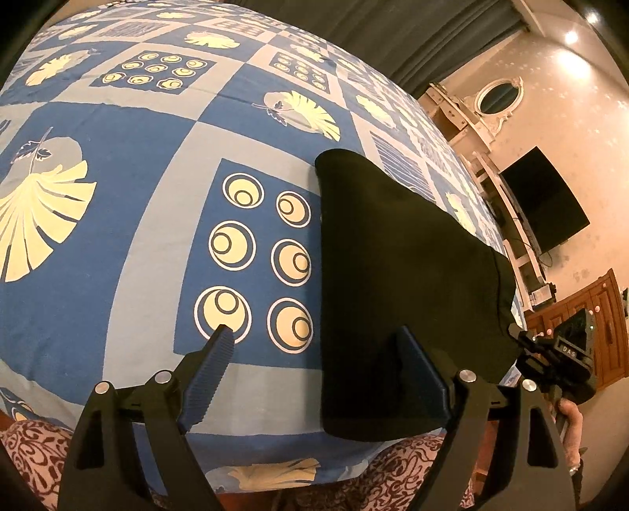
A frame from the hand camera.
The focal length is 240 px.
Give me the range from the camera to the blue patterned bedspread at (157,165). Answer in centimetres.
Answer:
14.8 cm
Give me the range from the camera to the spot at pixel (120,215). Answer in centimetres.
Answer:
11.8 cm
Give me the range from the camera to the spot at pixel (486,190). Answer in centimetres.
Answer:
166.6 cm
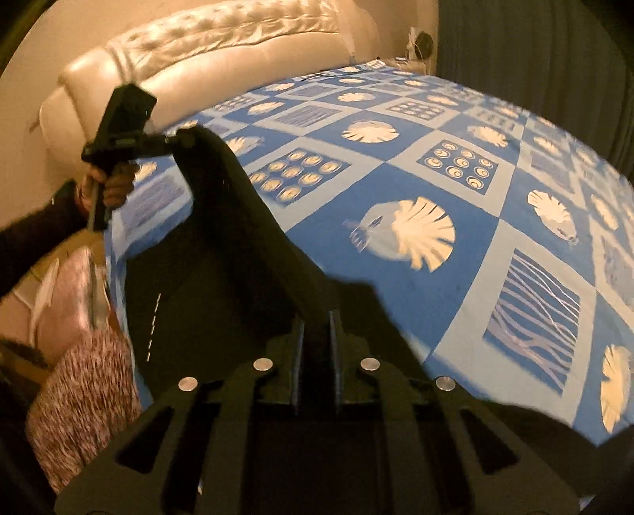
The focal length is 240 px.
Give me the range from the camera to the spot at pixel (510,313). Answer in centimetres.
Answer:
21.4 cm
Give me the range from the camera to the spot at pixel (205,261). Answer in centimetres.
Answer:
28.9 cm
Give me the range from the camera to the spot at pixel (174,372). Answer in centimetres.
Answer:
20.4 cm
